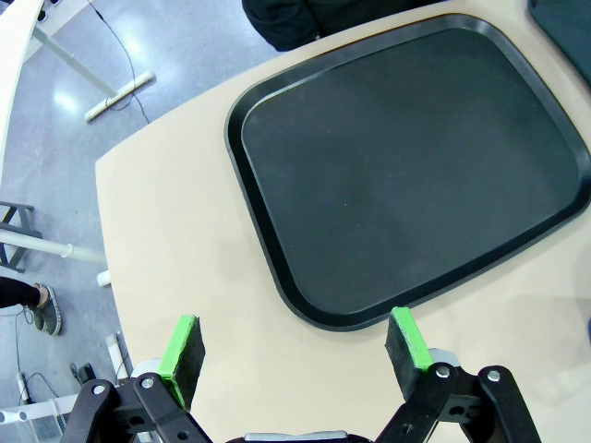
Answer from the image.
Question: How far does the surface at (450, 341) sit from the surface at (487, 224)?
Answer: Around 107 millimeters.

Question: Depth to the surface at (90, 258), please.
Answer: Maybe 1061 millimeters.

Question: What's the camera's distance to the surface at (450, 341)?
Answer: That's 253 millimeters.

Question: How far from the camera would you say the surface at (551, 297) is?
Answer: It's 238 millimeters away.

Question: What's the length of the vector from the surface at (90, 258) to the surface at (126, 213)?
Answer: Best guess: 907 millimeters.

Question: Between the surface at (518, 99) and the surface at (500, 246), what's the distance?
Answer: Best guess: 164 millimeters.

